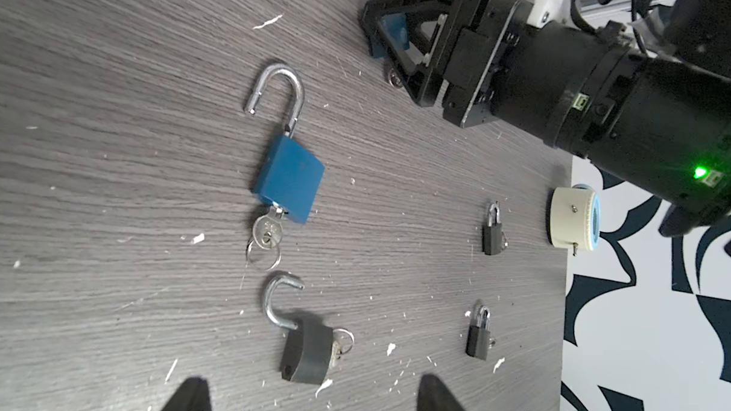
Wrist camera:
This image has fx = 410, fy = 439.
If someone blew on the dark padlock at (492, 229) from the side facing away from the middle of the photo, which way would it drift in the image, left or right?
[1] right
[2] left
[2] left
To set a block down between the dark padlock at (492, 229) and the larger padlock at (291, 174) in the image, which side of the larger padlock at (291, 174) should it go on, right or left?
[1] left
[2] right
[2] right
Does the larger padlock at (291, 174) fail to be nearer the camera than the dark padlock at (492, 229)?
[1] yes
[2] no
[2] no
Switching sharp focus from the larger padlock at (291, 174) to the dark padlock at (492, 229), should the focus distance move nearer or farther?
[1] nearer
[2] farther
[2] farther
